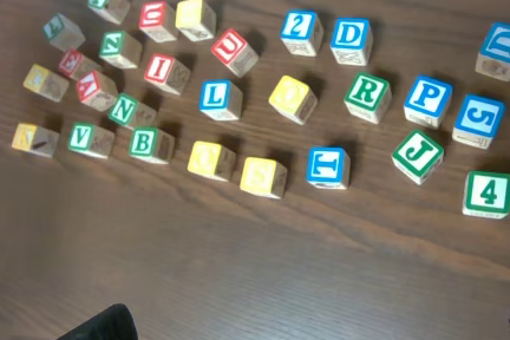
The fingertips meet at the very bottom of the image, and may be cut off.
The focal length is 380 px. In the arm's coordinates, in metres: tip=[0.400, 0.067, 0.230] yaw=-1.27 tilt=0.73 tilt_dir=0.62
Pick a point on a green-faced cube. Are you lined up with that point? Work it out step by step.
Green-faced cube: pixel (417, 154)
Where the gripper would land if it went straight down: (390, 299)
Offset right in the image ≈ 0.029 m
Offset up in the image ≈ 0.111 m
Image right, in the arm's axes = (cos(yaw), sin(yaw)) = (cos(-1.27), sin(-1.27)) = (0.296, -0.955)
Image up, in the arm's axes = (-sin(yaw), cos(yaw)) = (0.955, 0.296)
Move = offset right × image right + offset up × image up = 0.029 × (0.296, -0.955) + 0.111 × (0.955, 0.296) = (0.115, 0.005) m
New position = tip + move = (0.400, 0.067) + (0.115, 0.005) = (0.515, 0.072) m
Distance to move = √(0.115² + 0.005²) = 0.115 m
Lined up (within 0.02 m)? 0.115 ≥ 0.02, so no
